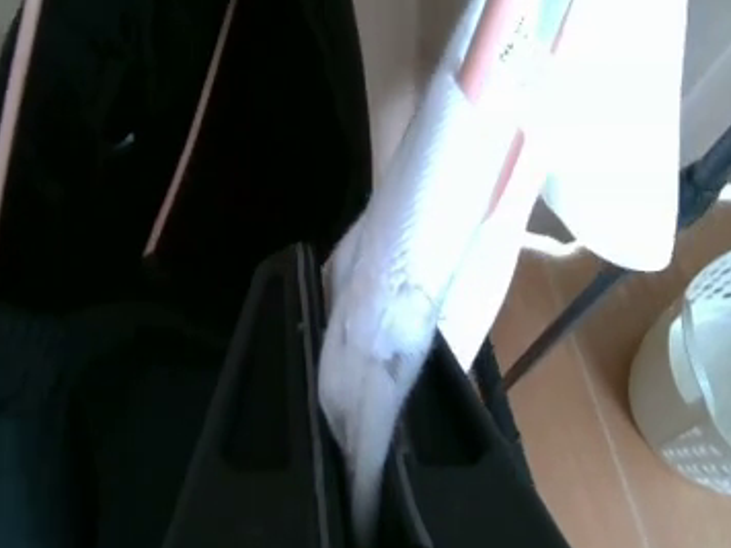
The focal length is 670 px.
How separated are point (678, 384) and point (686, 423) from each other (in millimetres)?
56

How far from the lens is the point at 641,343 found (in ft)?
4.01

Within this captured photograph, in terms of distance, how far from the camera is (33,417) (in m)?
0.20

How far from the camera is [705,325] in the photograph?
121.9 centimetres

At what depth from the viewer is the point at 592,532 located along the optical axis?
1.18 meters

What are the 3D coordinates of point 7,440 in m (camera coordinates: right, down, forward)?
(-0.116, 0.054, 0.202)

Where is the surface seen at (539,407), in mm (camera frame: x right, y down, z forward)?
(314, 246, 1267)

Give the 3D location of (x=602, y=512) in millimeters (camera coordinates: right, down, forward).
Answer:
(404, 411, 1193)

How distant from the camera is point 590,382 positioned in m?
1.28

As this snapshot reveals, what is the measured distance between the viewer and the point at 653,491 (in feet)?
3.96

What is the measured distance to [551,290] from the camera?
4.290 feet

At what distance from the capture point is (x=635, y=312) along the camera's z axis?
133.2 cm

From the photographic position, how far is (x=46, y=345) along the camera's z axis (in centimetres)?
19.1
